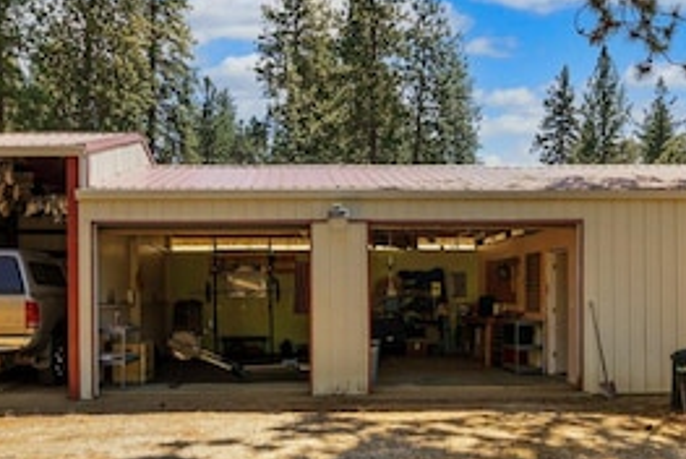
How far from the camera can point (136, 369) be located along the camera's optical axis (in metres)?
12.7

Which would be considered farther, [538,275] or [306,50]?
[306,50]

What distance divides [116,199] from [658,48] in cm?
762

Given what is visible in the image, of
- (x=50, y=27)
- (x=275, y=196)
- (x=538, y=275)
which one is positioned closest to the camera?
(x=275, y=196)

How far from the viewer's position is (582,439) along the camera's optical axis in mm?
8261

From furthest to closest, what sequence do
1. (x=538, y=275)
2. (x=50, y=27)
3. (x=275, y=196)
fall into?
(x=50, y=27) > (x=538, y=275) > (x=275, y=196)

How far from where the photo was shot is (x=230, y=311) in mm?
18400

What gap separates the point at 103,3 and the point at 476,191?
2706cm

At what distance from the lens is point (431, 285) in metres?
19.5

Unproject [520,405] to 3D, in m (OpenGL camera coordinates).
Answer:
(2.19, -2.19, -10.72)

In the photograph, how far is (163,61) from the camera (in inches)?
1466

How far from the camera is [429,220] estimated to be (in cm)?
1149

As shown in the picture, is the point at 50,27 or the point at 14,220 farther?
the point at 50,27

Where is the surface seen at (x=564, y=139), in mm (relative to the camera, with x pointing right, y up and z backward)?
(14753, 5851, -59276)

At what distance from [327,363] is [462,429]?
302 centimetres

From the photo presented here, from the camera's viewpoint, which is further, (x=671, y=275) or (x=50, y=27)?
(x=50, y=27)

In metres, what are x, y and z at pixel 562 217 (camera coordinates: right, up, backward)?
(2.89, 0.13, -11.66)

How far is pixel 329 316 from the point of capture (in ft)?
37.7

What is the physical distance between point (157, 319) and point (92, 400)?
5.78 m

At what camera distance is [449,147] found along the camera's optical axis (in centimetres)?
4893

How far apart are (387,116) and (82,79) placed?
12495 millimetres

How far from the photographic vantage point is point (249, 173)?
15323mm

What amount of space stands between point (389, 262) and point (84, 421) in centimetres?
1104
